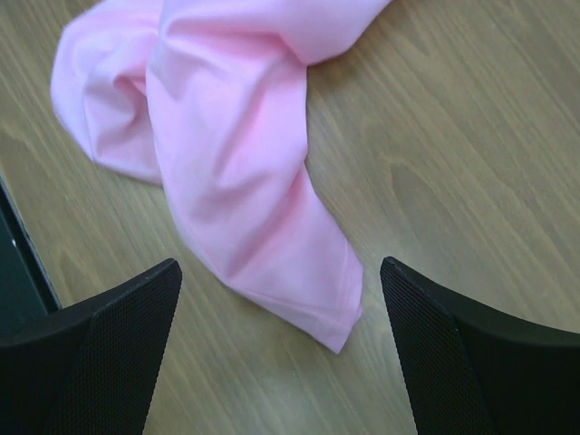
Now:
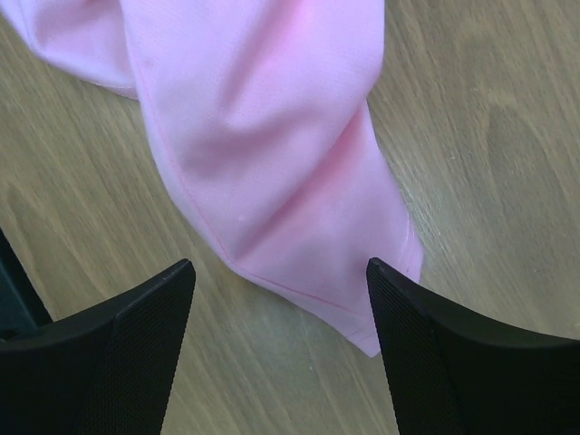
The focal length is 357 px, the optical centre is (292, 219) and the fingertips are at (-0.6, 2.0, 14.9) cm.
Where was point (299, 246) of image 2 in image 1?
[271, 265]
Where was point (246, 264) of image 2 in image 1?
[236, 280]
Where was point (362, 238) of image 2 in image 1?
[314, 258]
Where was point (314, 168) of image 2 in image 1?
[276, 211]
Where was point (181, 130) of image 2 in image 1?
[189, 193]
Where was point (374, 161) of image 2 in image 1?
[315, 204]
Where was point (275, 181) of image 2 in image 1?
[250, 220]
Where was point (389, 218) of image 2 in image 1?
[330, 244]
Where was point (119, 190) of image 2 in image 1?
[143, 249]
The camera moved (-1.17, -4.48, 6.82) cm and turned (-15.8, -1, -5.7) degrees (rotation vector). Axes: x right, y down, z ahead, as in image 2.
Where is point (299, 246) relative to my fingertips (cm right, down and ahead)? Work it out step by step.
In image 1: (271, 265)
Lens distortion: small
Corrected for the turn = (271, 265) rotated by (15.8, 1, 5.7) degrees = (278, 164)
Parallax in y = 164 - 246 = -82 px
Pixels from centre = 164 - 219 = -55 px
Depth = (focal length * move down - pixels from centre * move ahead) / parallax = (357 * (-4.48) - (-55) * 6.82) / (-82) = (-1599.36 - (-375.1)) / (-82) = -1224.26 / (-82) = 14.9 cm
Right of the camera = (x - centre x) * depth / focal length = (299 - 292) * 14.9 / 357 = 0.3 cm
Down from the camera = (y - centre y) * depth / focal length = (246 - 219) * 14.9 / 357 = 1.1 cm
From the fingertips = (right, down, depth) - fingertips = (0.3, 1.1, 14.9) - (-0.6, 2.0, 14.9) = (0.9, -0.9, 0.0) cm
Between the fingers? maybe
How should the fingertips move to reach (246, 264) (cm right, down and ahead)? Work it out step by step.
In image 1: (236, 280)
Lens distortion: small
Corrected for the turn = (236, 280) rotated by (15.8, 1, 5.7) degrees = (242, 175)
Parallax in y = 175 - 264 = -89 px
Pixels from centre = 175 - 219 = -44 px
Depth = (focal length * move down - pixels from centre * move ahead) / parallax = (357 * (-4.48) - (-44) * 6.82) / (-89) = (-1599.36 - (-300.08)) / (-89) = -1299.28 / (-89) = 14.6 cm
Right of the camera = (x - centre x) * depth / focal length = (246 - 292) * 14.6 / 357 = -1.9 cm
Down from the camera = (y - centre y) * depth / focal length = (264 - 219) * 14.6 / 357 = 1.8 cm
From the fingertips = (right, down, depth) - fingertips = (-1.9, 1.8, 14.6) - (-0.6, 2.0, 14.9) = (-1.3, -0.2, -0.3) cm
Between the fingers? yes
